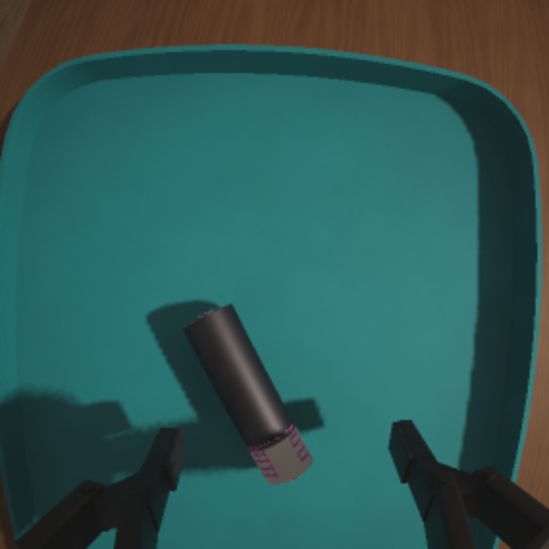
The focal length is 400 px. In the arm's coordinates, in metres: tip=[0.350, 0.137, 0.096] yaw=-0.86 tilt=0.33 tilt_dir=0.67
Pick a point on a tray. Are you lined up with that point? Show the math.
Tray: at (324, 270)
Spot straight below the gripper: (286, 433)
Error right in the image ≈ 0.017 m
Error up in the image ≈ 0.060 m
Image right, in the arm's axes = (cos(yaw), sin(yaw)) = (cos(-0.86), sin(-0.86)) = (0.652, -0.758)
Image up, in the arm's axes = (-sin(yaw), cos(yaw)) = (0.758, 0.652)
Move = error right · image right + error up · image up = 0.017 · (0.652, -0.758) + 0.060 · (0.758, 0.652) = (0.057, 0.026) m
New position = tip + move = (0.350, 0.137) + (0.057, 0.026) = (0.407, 0.163) m
Distance to move = √(0.057² + 0.026²) = 0.063 m
Lined up (within 0.02 m)? 0.063 ≥ 0.02, so no
